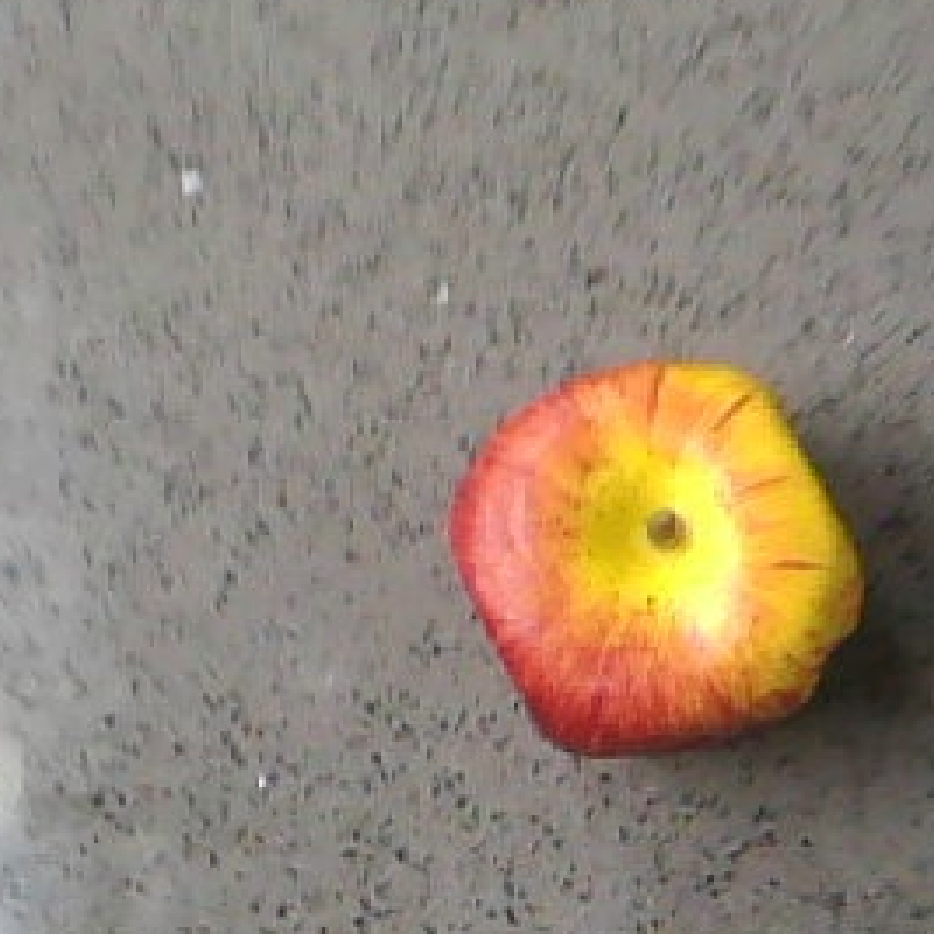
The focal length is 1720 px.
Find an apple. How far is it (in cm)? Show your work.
Location: (659, 557)
Edge pixels: (567, 381), (741, 728)
Apparent size = √((741 - 567)² + (728 - 381)²) = 388 px
True size ≈ 6.2 cm
Depth = focal length × true size / apparent size = 1720 × 6.2 / 388 = 27.5 cm
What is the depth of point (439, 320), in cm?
35.6
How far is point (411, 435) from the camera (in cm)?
34.8
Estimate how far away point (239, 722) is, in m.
0.33
